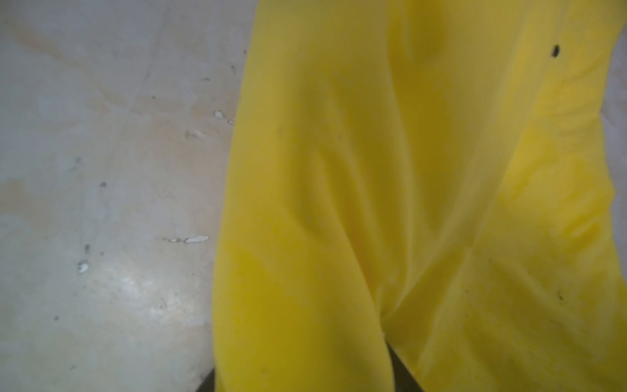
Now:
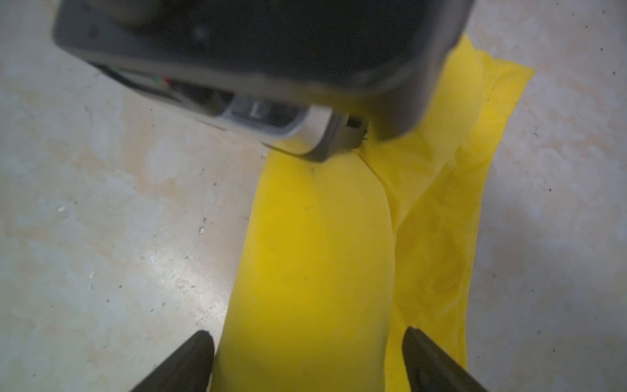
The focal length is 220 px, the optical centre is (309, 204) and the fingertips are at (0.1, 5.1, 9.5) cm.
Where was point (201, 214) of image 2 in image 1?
[81, 239]
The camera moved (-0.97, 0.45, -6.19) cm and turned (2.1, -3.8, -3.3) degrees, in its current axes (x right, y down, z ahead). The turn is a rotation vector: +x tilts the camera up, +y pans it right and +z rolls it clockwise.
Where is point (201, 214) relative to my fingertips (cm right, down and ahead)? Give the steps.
Match in image 1: (81, 239)
Lens distortion: small
With the camera's turn undone = (81, 239) rotated by (-2.1, 3.8, 3.3) degrees = (107, 233)
Disparity in x = 107 - 201 = -94 px
Pixels from centre = 107 - 309 = -202 px
Depth = (focal length · move right - pixels from centre · move ahead) / disparity = (220 · (-0.97) - (-202) · (-6.19)) / (-94) = (-213.4 - 1250.38) / (-94) = -1463.78 / (-94) = 15.6 cm
Right of the camera = (x - centre x) · depth / focal length = (201 - 309) · 15.6 / 220 = -7.7 cm
Down from the camera = (y - centre y) · depth / focal length = (214 - 204) · 15.6 / 220 = 0.7 cm
From the fingertips = (right, down, depth) - fingertips = (-7.7, 0.7, 15.6) - (0.1, 5.1, 9.5) = (-7.8, -4.4, 6.1) cm
Between the fingers? no
